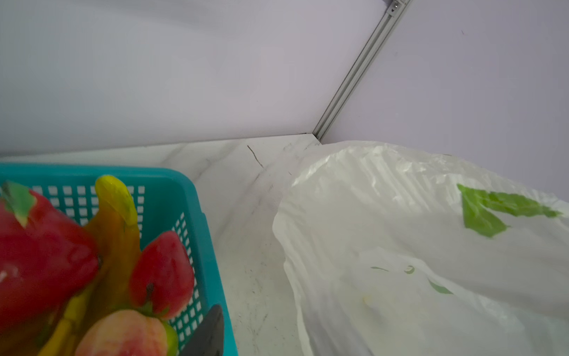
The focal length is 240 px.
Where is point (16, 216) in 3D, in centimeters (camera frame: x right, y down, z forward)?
(-18.4, 2.5, 15.5)

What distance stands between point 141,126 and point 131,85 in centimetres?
7.5

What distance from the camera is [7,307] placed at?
148 millimetres

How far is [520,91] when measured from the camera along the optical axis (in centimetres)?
48.3

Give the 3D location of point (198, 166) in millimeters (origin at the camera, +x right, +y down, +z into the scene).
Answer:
(-164, -20, 446)

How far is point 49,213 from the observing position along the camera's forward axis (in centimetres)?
17.5

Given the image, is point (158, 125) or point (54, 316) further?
point (158, 125)

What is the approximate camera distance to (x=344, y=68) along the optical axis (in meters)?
0.67

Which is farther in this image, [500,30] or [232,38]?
[500,30]

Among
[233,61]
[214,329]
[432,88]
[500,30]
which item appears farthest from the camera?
[432,88]

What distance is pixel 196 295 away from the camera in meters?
0.22

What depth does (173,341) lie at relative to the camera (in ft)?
0.68

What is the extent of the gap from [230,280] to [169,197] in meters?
0.14

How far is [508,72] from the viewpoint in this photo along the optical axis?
48.9 centimetres

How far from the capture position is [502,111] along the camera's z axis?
1.655 ft

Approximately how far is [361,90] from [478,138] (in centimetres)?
30.4

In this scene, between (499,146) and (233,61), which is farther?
(499,146)

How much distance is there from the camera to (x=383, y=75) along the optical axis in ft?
2.13

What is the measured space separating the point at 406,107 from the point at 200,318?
0.64 m

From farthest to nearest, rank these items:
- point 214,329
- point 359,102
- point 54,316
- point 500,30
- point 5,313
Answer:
1. point 359,102
2. point 500,30
3. point 54,316
4. point 5,313
5. point 214,329

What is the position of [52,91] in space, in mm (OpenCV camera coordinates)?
(-305, -106, 302)

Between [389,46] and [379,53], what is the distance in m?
0.03

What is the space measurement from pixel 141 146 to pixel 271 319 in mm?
348
